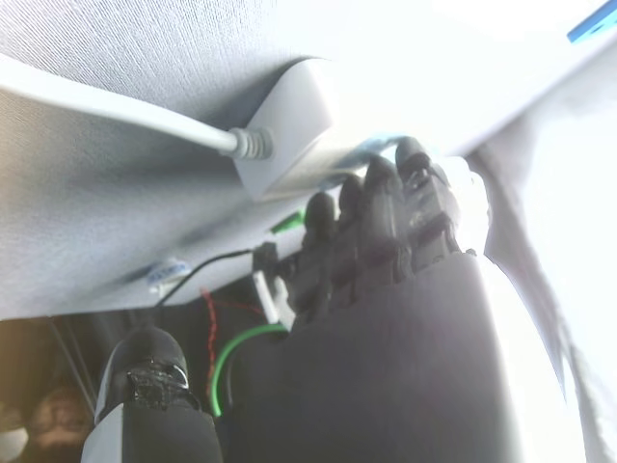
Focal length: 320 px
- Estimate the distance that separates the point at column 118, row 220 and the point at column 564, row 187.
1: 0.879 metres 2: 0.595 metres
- 2
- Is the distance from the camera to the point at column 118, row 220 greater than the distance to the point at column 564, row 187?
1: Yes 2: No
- 2
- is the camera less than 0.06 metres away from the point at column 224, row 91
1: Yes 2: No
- 2
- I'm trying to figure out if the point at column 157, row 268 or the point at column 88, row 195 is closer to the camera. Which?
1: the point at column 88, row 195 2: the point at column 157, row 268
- 1
